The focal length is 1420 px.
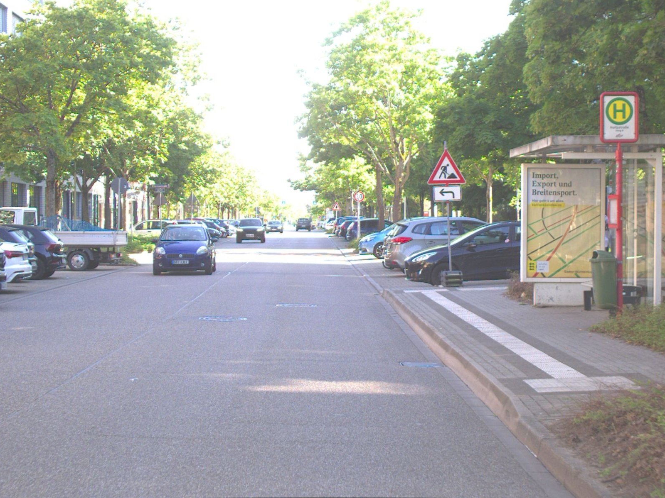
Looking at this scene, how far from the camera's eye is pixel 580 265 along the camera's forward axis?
22.5m

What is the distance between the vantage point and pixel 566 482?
29.0 ft

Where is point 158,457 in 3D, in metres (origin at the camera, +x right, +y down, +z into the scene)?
(-1.16, 1.38, 9.49)

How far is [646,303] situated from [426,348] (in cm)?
344

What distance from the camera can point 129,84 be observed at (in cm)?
5093

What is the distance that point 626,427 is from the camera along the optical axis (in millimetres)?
9148

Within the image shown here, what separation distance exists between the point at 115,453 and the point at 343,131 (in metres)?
63.8

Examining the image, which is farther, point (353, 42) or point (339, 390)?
point (353, 42)

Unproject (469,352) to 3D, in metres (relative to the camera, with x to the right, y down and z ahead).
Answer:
(1.52, 1.14, 15.78)

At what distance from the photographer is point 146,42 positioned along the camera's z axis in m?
51.0

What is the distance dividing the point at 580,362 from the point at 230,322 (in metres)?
8.59

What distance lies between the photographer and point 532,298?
24.6 m

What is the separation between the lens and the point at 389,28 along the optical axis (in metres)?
67.1

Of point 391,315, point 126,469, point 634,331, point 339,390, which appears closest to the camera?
point 126,469

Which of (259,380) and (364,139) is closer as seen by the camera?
(259,380)

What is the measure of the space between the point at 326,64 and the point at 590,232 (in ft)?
152

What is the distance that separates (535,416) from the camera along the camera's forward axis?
35.2 ft

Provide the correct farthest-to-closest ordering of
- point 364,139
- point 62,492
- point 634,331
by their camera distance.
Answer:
1. point 364,139
2. point 634,331
3. point 62,492

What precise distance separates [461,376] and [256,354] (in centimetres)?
300

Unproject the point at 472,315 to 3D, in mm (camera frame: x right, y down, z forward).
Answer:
(2076, 982, 21145)

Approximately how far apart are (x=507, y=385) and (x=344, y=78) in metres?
55.6

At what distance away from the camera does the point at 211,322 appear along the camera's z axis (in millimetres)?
21692
